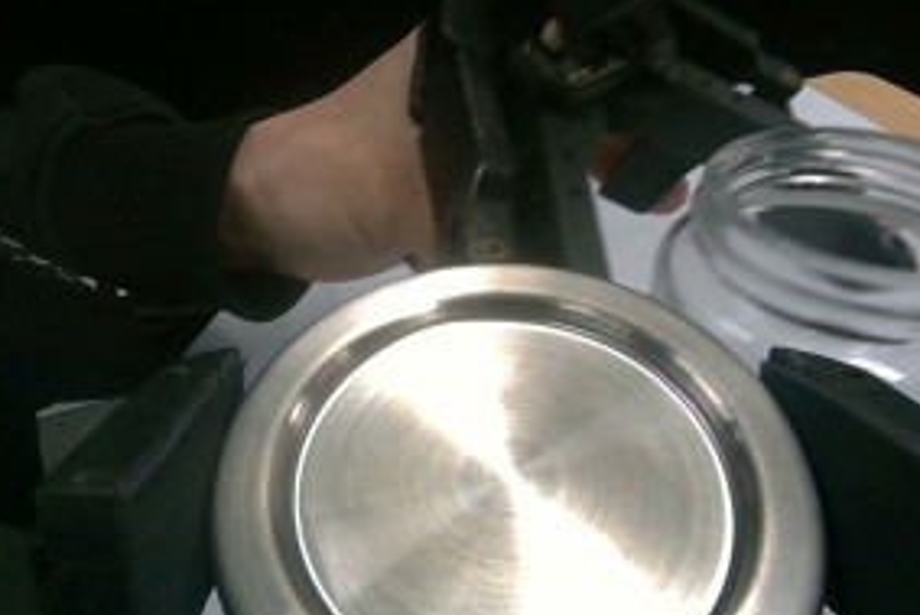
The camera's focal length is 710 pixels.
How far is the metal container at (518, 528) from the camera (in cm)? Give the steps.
True size ≈ 6.3 cm
Edge pixels: (216, 504), (814, 504)
Size in pixels = 814 - 216 = 598 px
Distance from the camera = focal length × true size / size in pixels = 710 × 6.3 / 598 = 7.5 cm
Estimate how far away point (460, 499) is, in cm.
7.5
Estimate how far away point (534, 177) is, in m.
0.159
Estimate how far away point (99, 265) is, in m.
0.245
